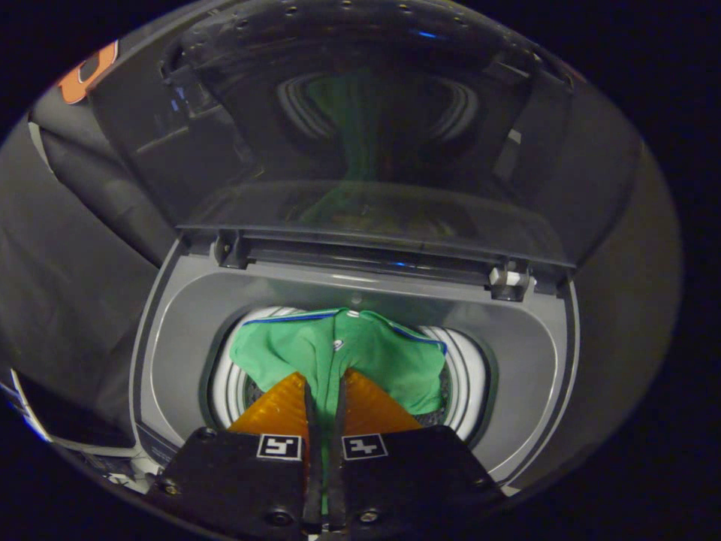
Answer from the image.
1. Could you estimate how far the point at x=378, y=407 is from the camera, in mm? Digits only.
91
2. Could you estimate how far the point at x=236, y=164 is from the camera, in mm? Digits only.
111
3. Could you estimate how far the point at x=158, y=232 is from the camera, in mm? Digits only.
612
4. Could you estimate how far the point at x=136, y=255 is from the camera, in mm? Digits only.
591
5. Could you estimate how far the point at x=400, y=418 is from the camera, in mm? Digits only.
81
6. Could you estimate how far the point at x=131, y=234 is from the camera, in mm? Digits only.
547
